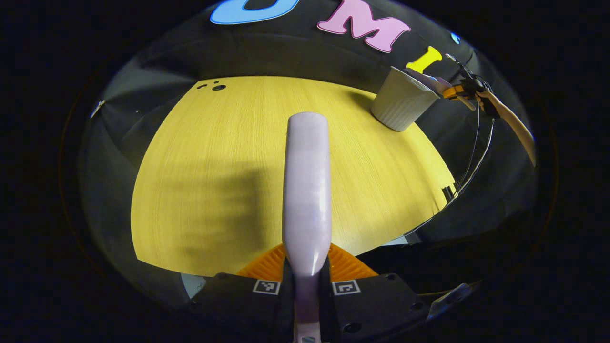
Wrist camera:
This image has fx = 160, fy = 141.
closer to camera: the white ribbed garbage bin at <402, 103> or the small broom at <307, 186>?
small broom
Based on this photo, what's the distance between the yellow desktop at <205, 162> and the white ribbed garbage bin at <402, 103>, in cm? Round it.
59
I'm trying to figure out if pixel <250, 177> or pixel <420, 160> is closer to the camera. Which?
pixel <250, 177>
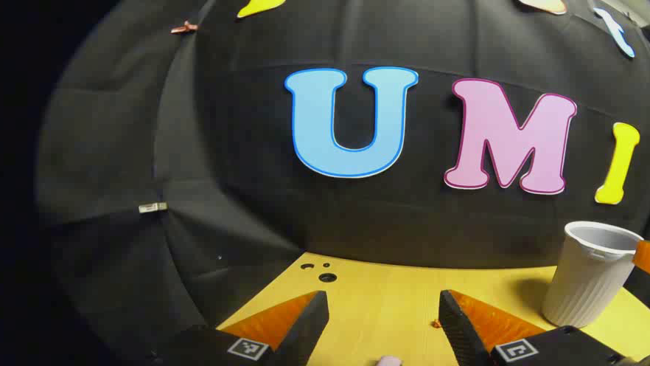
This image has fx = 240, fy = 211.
closer to camera: pixel <502, 343> or pixel <522, 171>?
pixel <502, 343>
Based on this photo, what's the distance between pixel <308, 218> and pixel <313, 50>, in cm? Round it.
53
I'm trying to figure out if pixel <308, 218> or pixel <375, 53> is closer to the camera. Which?
pixel <375, 53>
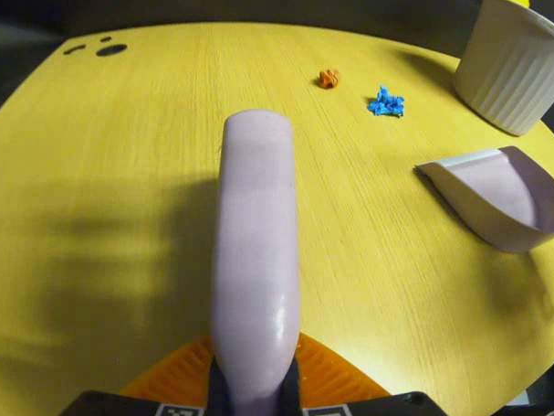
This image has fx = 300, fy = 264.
closer to camera: the small broom at <255, 232> or pixel <441, 100>?
small broom at <255, 232>
Based on this photo, what's the distance between pixel <254, 144> and the small broom at <255, 232>, in cm? Round it.
5
I'm trying to figure out if pixel <328, 388> or pixel <254, 144> is closer to the camera. Which?
pixel <328, 388>
